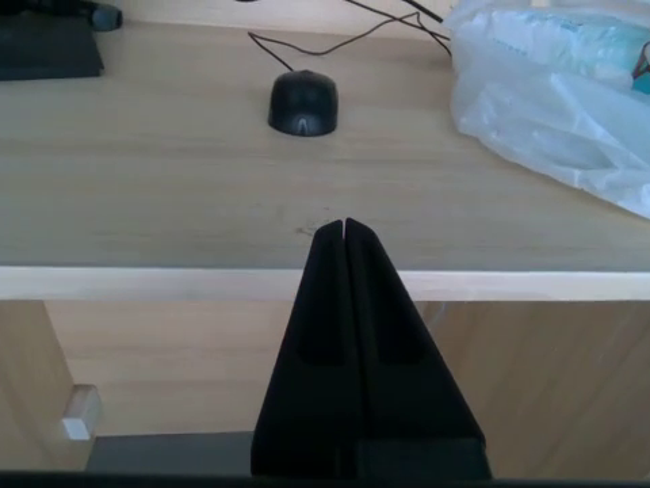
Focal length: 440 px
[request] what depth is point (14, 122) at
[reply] Its depth is about 12.3 in.
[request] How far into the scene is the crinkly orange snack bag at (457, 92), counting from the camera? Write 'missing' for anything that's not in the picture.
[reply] missing
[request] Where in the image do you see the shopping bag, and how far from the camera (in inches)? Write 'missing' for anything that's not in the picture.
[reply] (611, 109), 11.3 in
